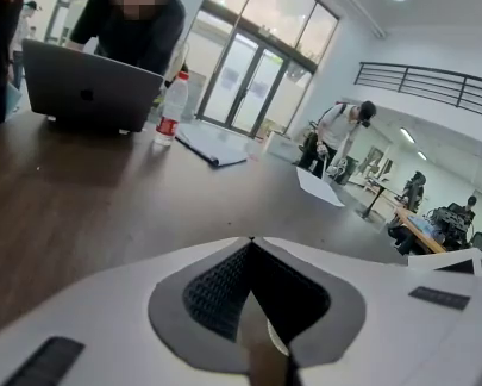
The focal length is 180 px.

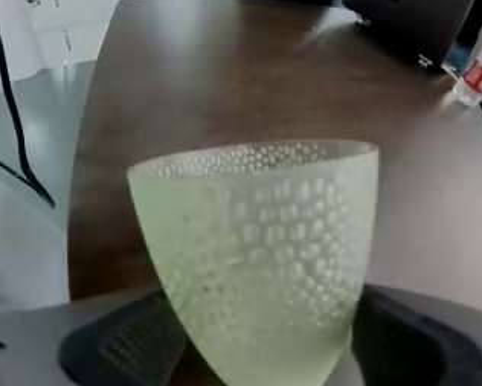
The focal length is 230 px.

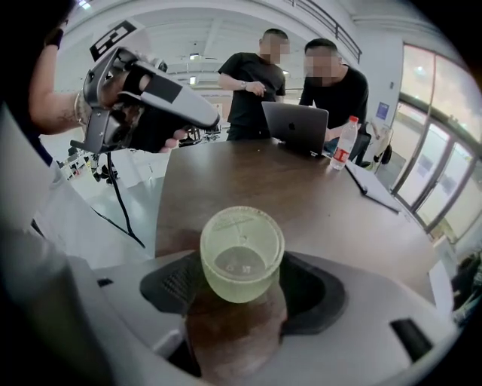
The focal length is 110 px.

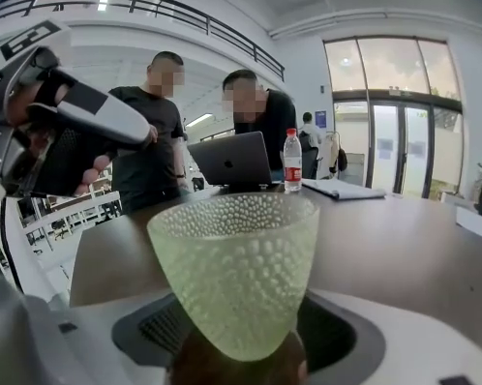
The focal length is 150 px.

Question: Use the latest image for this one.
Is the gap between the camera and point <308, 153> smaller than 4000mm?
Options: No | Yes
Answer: Yes

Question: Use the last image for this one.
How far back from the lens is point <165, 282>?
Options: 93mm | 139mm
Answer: 139mm

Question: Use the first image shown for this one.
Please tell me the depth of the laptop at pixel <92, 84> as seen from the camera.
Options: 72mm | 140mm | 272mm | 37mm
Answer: 272mm

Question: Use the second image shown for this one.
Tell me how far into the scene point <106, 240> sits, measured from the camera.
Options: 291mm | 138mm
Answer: 138mm

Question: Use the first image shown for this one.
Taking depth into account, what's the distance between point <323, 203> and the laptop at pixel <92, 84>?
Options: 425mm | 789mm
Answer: 789mm

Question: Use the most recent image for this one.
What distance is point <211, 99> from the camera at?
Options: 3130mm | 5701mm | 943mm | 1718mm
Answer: 3130mm

